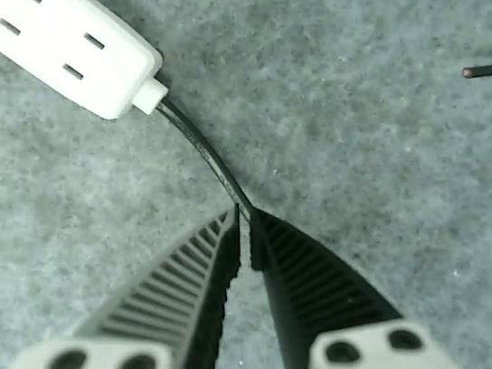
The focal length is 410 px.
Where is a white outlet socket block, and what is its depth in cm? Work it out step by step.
Pixel: (59, 33)
Opposite edges: (48, 85), (105, 7)
Span in pixels = sqrt((105 - 48)**2 + (85 - 7)**2) = 97 px
Physical span ~ 3.0 cm
Depth = focal length * physical span / span in pixels = 410 * 3.0 / 97 = 12.7 cm
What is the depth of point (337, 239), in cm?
14.1
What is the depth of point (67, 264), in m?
0.149
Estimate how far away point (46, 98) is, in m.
0.137
